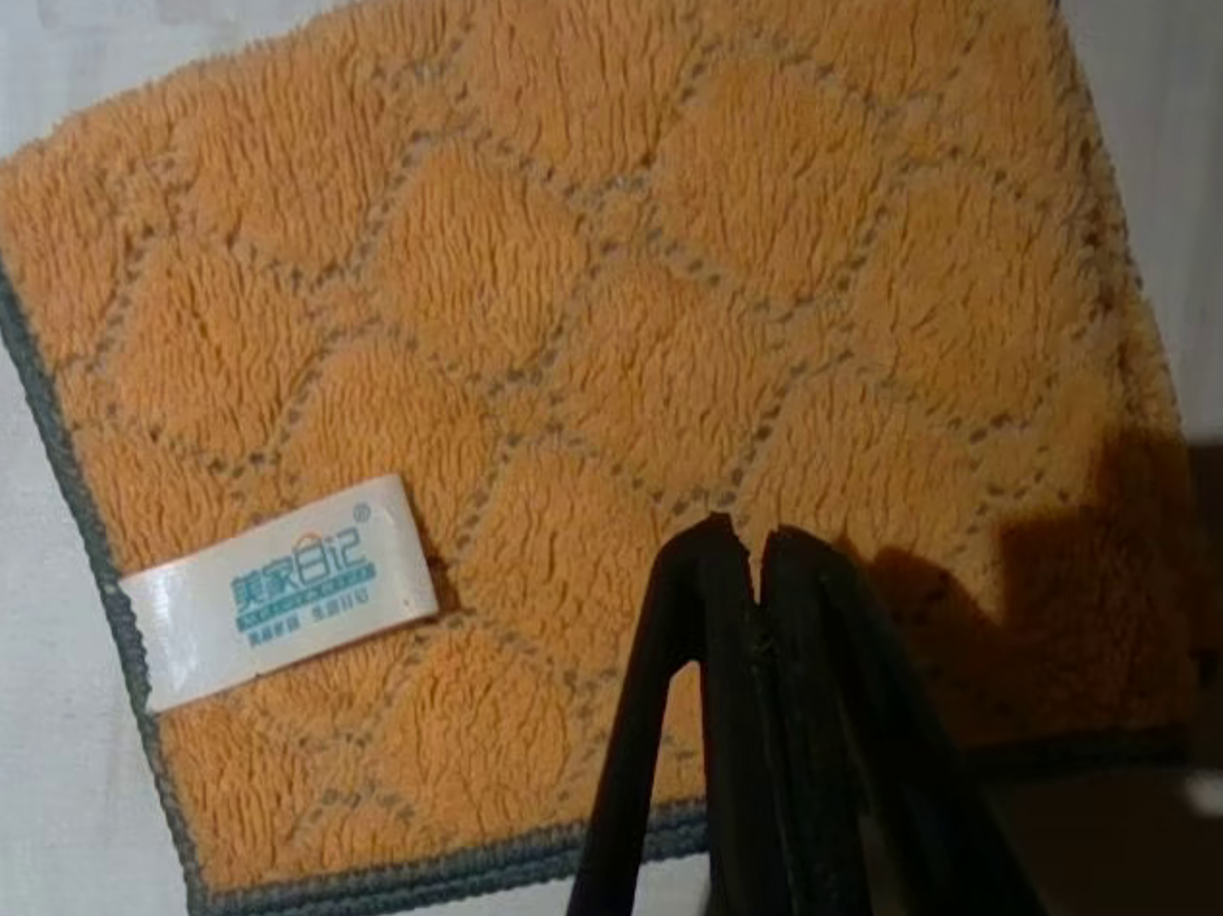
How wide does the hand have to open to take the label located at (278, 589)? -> approximately 0.9 inches
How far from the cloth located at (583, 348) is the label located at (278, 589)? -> approximately 2.3 inches
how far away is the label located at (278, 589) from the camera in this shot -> approximately 7.5 inches
